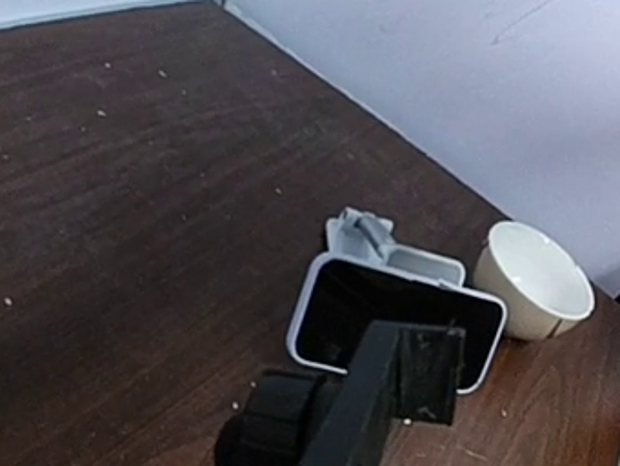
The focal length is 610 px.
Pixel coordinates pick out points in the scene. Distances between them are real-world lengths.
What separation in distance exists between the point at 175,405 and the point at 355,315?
127mm

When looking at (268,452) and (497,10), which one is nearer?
(268,452)

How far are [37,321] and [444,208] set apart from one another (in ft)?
1.449

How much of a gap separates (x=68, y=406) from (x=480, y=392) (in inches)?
12.03

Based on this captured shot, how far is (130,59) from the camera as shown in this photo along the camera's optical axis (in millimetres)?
600

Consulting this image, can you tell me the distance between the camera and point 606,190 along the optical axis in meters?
0.685

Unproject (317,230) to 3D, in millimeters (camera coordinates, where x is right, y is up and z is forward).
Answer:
(6, 2, 525)

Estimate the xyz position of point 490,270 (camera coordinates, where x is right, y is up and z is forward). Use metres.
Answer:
(0.148, -0.032, 0.490)

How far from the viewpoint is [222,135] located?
22.46 inches

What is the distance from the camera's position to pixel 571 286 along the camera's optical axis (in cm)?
53.1

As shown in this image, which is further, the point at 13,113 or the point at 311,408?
the point at 13,113

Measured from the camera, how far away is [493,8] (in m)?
0.676

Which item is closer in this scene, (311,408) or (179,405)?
(311,408)

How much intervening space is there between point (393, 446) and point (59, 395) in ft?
0.691

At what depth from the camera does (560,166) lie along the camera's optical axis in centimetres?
70.4

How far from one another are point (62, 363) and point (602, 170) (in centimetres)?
62.4

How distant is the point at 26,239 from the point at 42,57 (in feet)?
0.788

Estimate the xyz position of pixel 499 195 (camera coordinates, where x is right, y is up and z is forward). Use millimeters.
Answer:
(243, 47, 759)

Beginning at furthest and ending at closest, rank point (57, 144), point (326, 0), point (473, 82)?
1. point (326, 0)
2. point (473, 82)
3. point (57, 144)

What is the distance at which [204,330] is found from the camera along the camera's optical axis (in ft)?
1.293

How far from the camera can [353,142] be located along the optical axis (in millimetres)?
667

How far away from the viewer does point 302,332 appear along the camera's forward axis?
0.384m

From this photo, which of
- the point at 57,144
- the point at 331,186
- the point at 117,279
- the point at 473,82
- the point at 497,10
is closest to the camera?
the point at 117,279
